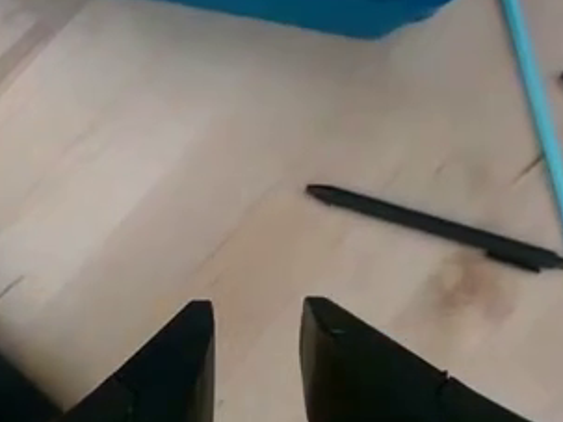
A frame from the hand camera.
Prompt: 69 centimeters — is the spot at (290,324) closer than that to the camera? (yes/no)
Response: yes

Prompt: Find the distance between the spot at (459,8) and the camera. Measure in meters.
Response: It's 0.349 meters away.

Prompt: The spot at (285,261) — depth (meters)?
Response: 0.327 meters or so.

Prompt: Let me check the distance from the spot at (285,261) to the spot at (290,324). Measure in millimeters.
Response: Best guess: 34 millimeters.

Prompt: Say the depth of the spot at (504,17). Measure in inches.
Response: It's about 13.9 inches away.

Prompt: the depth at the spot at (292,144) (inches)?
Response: Somewhere near 13.0 inches.

